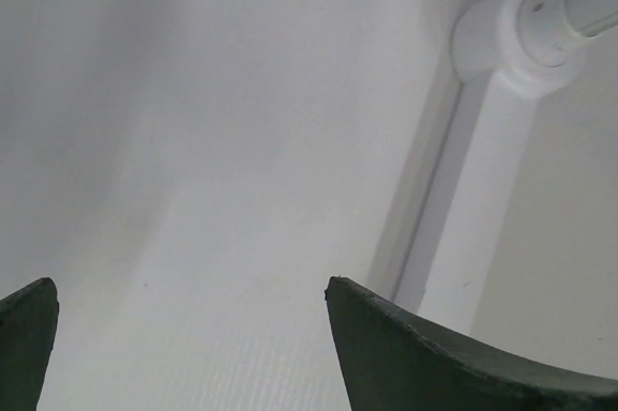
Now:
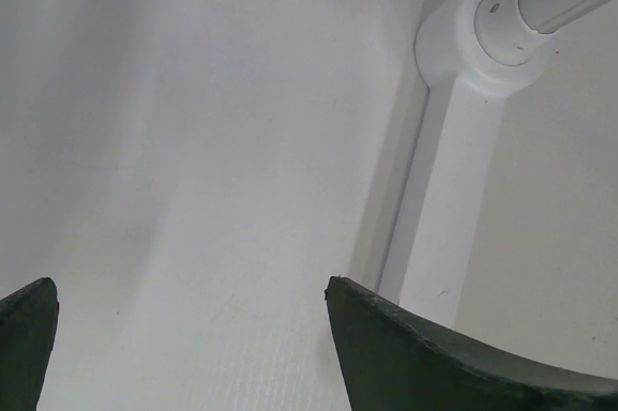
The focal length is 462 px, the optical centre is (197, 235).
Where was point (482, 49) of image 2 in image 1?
[521, 48]
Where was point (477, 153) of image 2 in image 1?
[507, 150]
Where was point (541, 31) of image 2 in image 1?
[583, 33]
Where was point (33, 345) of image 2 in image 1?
on the gripper
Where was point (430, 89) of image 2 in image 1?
[463, 84]
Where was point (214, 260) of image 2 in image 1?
[244, 238]
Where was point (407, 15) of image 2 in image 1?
[446, 9]
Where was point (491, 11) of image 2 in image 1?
[534, 10]
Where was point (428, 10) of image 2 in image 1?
[467, 6]
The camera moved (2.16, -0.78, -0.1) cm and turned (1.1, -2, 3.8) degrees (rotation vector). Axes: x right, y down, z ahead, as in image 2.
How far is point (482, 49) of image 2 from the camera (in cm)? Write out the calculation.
Match in image 1: (521, 48)
Lens distortion: small
Without the rotation = (521, 48) rotated by (-1.1, 2, -3.8) degrees = (530, 32)
Disparity in x = 530 - 482 = 48 px
Pixels from centre = 530 - 197 = 333 px
Depth = (focal length * move right - pixels from centre * move ahead) / disparity = (462 * 2.16 - 333 * (-0.1)) / 48 = (997.92 - (-33.3)) / 48 = 1031.22 / 48 = 21.5 cm
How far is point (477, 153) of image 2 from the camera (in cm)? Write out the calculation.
Match in image 1: (507, 150)
Lens distortion: small
Without the rotation = (507, 150) rotated by (-1.1, 2, -3.8) degrees = (523, 136)
Disparity in x = 523 - 477 = 46 px
Pixels from centre = 523 - 197 = 326 px
Depth = (focal length * move right - pixels from centre * move ahead) / disparity = (462 * 2.16 - 326 * (-0.1)) / 46 = (997.92 - (-32.6)) / 46 = 1030.52 / 46 = 22.4 cm
